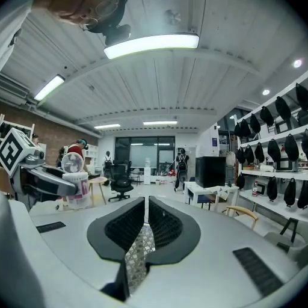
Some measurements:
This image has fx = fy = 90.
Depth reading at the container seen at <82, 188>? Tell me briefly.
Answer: Looks like 0.14 meters.
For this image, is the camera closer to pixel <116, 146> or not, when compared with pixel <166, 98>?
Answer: No
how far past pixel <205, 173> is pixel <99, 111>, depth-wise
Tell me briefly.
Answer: 1.56 meters farther.
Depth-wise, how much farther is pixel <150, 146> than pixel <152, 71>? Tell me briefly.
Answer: About 3.28 meters.
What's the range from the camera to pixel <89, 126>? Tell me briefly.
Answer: 3.88 meters.
